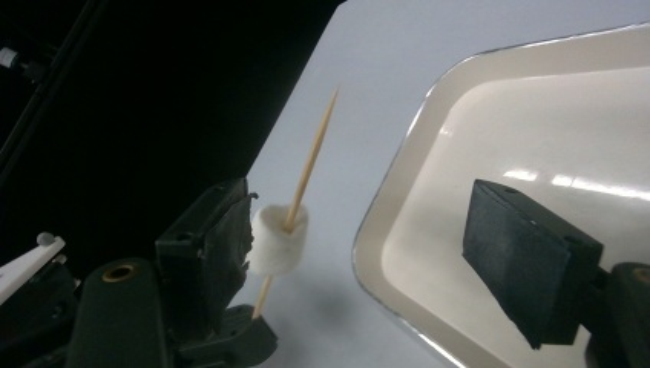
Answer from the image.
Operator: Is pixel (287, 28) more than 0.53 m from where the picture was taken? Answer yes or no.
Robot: yes
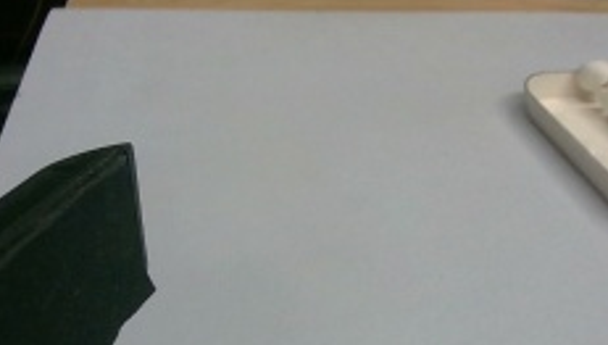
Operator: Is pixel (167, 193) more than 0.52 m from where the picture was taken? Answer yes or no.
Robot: no
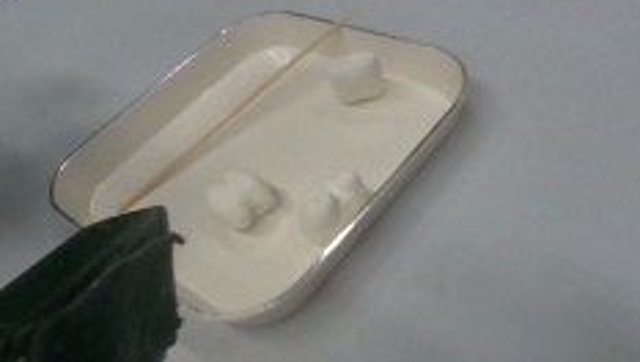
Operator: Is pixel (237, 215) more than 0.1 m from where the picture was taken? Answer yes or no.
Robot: yes
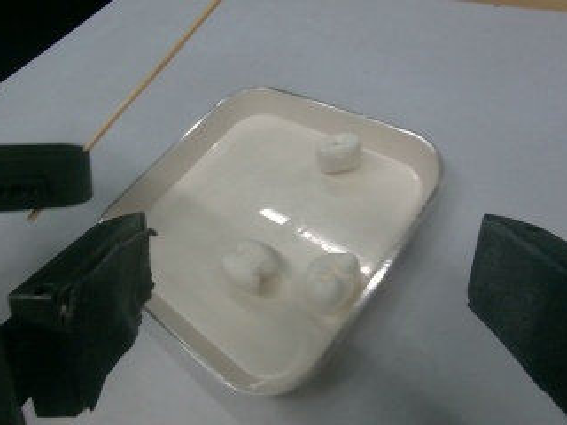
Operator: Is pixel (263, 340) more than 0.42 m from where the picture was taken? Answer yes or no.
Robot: no
